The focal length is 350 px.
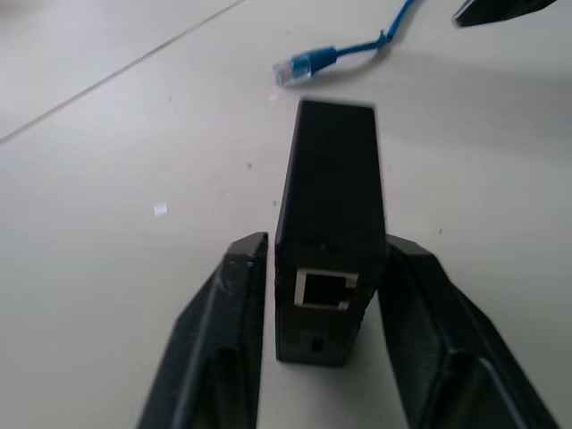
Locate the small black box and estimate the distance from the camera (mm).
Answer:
[329,228], 77 mm

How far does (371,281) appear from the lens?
7.7 cm

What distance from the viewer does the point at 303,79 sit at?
212 mm

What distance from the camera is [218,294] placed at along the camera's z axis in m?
0.07

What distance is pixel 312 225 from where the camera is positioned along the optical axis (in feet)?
0.25

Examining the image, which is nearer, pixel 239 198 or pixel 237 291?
pixel 237 291

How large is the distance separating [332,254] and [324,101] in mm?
49

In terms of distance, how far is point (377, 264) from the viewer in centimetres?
7.3

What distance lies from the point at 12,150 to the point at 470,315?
8.98 inches

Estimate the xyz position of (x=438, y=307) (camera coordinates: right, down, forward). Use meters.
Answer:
(0.028, 0.017, 0.065)

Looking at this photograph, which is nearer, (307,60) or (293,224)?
(293,224)

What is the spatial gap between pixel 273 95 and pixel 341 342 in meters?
0.16

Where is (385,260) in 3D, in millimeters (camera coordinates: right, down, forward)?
(20, 9, 72)

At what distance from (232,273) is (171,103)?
0.549 ft

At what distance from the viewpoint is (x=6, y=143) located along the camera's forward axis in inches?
7.59

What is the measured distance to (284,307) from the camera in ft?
0.29

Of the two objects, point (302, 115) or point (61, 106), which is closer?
point (302, 115)

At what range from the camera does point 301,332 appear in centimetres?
9.6
